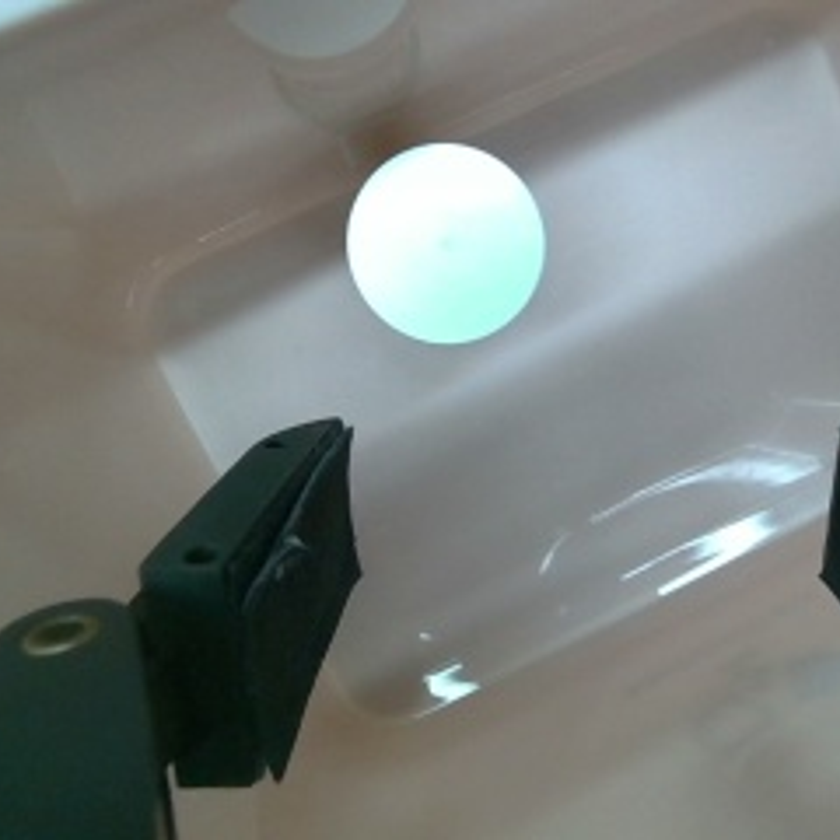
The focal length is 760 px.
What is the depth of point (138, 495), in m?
0.16
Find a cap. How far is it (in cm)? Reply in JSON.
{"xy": [446, 239], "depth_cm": 15.3}
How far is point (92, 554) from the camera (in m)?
0.13
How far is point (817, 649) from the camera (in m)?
0.18
